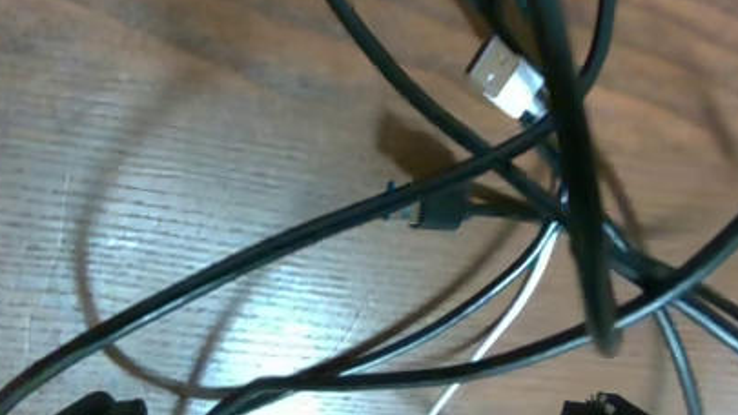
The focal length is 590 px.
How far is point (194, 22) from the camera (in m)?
0.17
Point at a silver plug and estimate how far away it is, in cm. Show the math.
Position in the image: (502, 77)
Edge pixels: (476, 54), (544, 112)
Size in pixels = √((544 − 476)² + (112 − 54)²) = 89 px
Real size ≈ 2.9 cm
Depth = focal length × real size / size in pixels = 590 × 2.9 / 89 = 19.2 cm
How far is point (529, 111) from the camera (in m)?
0.19
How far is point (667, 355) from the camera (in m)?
0.25
